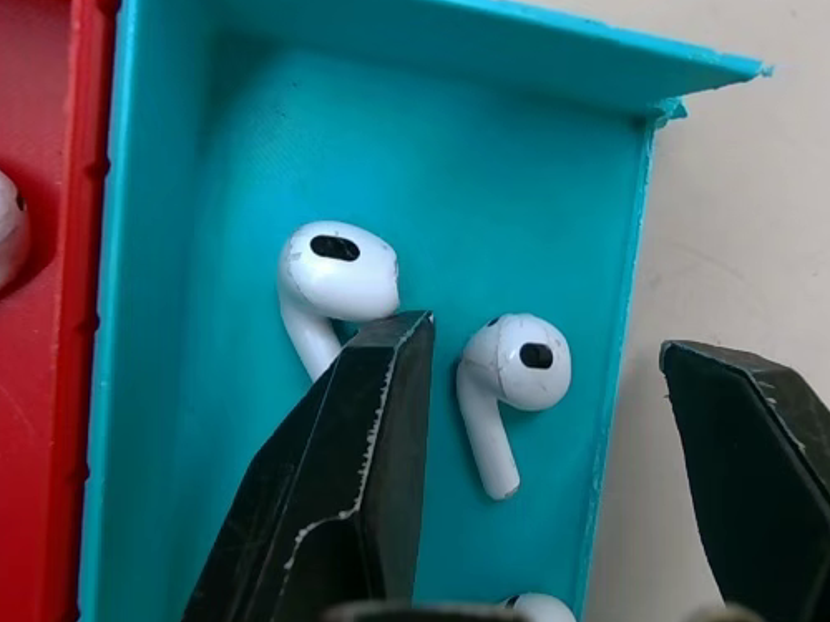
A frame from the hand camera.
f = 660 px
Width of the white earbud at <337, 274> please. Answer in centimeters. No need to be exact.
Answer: approx. 2 cm
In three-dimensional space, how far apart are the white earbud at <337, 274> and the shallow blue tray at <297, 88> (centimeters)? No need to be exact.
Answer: approx. 3 cm
